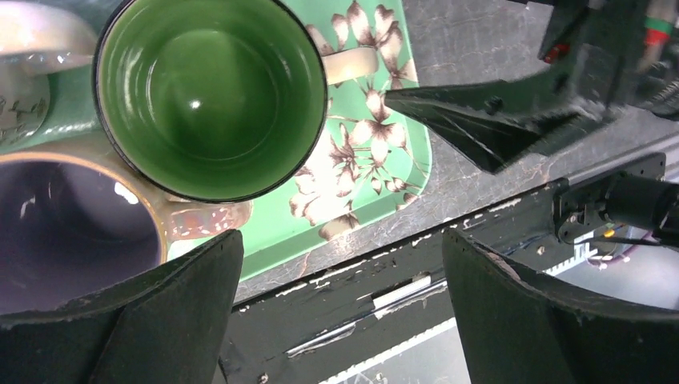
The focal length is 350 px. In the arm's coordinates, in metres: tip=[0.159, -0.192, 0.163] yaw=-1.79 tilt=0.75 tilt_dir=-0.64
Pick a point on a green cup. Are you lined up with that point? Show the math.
Green cup: pixel (215, 75)
Going straight down, the gripper lands at: (277, 179)
Offset right in the picture ~ -0.042 m
Offset up in the picture ~ 0.080 m
Picture right, in the arm's axes = (cos(yaw), sin(yaw)) = (cos(-1.79), sin(-1.79)) = (-0.217, -0.976)
Picture up, in the arm's axes = (-sin(yaw), cos(yaw)) = (0.976, -0.217)
Move = offset right * picture right + offset up * picture up = -0.042 * (-0.217, -0.976) + 0.080 * (0.976, -0.217) = (0.087, 0.024) m
New position = tip + move = (0.159, -0.192) + (0.087, 0.024) = (0.246, -0.168) m
Distance to move = sqrt(0.087**2 + 0.024**2) = 0.090 m
Lined up (within 0.02 m)? 0.090 >= 0.02, so no
